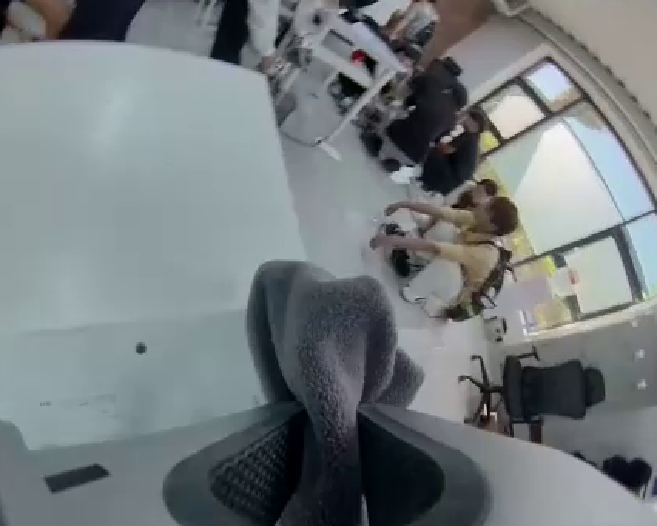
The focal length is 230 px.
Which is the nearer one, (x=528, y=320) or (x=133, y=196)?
(x=133, y=196)

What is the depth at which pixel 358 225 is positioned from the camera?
63.48 inches

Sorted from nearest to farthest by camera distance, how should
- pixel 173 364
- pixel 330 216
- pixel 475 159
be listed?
pixel 173 364
pixel 330 216
pixel 475 159

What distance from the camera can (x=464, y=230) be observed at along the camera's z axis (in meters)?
1.321

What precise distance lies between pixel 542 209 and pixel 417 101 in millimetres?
2177

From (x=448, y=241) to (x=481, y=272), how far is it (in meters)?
0.306

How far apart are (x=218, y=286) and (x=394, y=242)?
48.97 inches

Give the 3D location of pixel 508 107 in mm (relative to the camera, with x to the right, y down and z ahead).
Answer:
(2555, -2325, 2589)

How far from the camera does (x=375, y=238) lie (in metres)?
1.405

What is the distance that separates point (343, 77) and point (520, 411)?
348.4 centimetres

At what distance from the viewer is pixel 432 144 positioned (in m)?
1.863

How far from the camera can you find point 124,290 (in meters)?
0.120

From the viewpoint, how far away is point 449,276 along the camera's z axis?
1320 millimetres

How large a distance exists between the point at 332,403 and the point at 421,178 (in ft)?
8.803

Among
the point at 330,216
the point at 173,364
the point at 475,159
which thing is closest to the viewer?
the point at 173,364

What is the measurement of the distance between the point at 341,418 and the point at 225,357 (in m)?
0.098

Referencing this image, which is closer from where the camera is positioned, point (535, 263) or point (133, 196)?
point (133, 196)

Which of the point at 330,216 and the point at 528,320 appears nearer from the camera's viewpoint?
the point at 330,216

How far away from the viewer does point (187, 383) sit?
12.1 centimetres

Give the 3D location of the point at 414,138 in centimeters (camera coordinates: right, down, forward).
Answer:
(70.9, -106.3, 180.3)

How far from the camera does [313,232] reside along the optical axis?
4.444ft

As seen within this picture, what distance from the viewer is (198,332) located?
0.138m

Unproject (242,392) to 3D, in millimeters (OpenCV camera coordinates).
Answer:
(-59, 86, 138)
